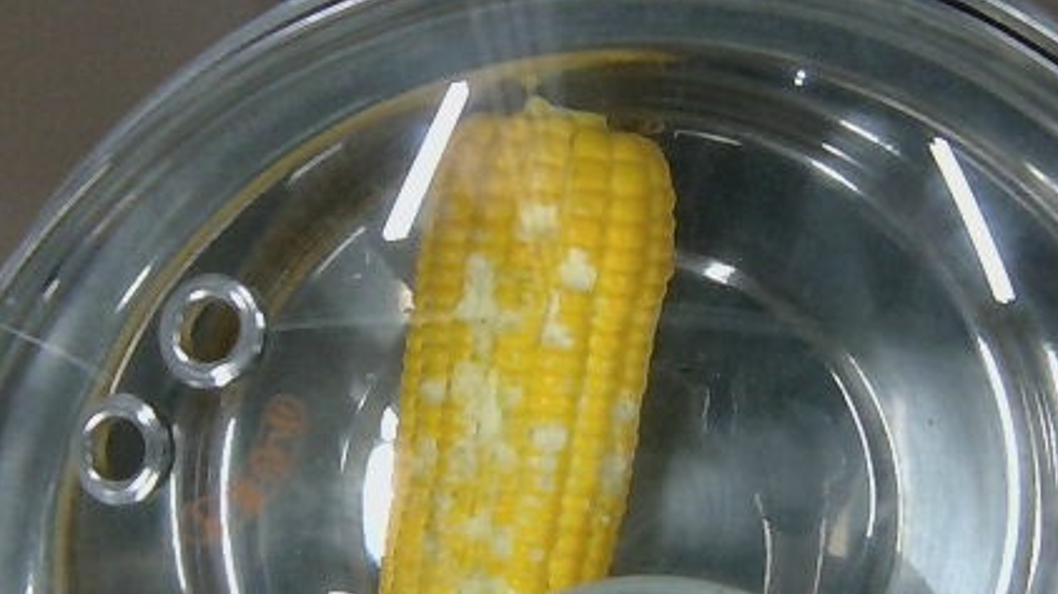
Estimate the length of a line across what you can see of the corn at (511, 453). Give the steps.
Actual span ~ 4.7 cm
Edges: (398, 438), (629, 470)
Apparent span = sqrt((629 - 398)**2 + (470 - 438)**2) = 233 px
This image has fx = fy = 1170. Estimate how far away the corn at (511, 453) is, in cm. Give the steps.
Distance = focal length * actual span / apparent span = 1170 * 4.7 / 233 = 23.6 cm
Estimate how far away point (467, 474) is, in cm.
22.9
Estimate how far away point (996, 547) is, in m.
0.27
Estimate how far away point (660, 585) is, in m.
0.15
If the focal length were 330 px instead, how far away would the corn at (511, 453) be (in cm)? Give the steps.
Distance = focal length * actual span / apparent span = 330 * 4.7 / 233 = 6.7 cm
